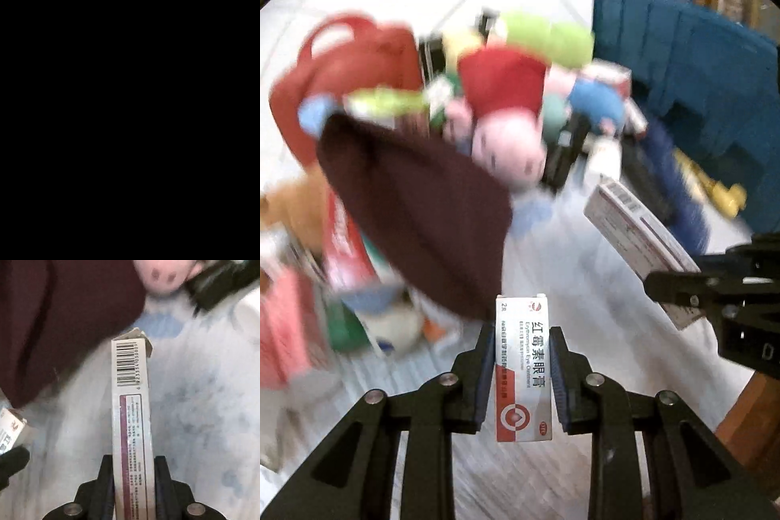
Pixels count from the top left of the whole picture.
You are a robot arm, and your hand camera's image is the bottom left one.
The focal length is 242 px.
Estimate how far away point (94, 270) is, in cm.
17.1
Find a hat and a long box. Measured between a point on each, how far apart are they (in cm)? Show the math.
Hat: pixel (45, 297), depth ≈ 15.1 cm
Long box: pixel (132, 442), depth ≈ 10.4 cm
Gap across the image ≈ 10.9 cm
Depth gap = 15.1 - 10.4 = 4.7 cm
Total distance = √(gap across the image² + depth gap²) = √(10.9² + 4.7²) = 11.9 cm
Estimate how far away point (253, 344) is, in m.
0.197
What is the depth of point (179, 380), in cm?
19.6
